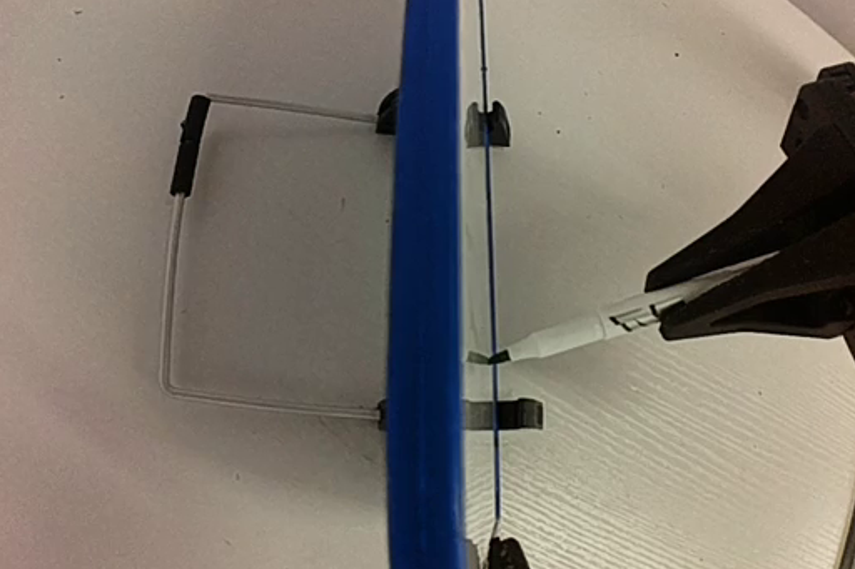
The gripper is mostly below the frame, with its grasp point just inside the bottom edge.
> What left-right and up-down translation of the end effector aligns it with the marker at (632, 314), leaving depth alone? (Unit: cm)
right by 4.5 centimetres, up by 0.4 centimetres
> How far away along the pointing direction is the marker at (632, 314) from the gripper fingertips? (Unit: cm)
8.1 centimetres
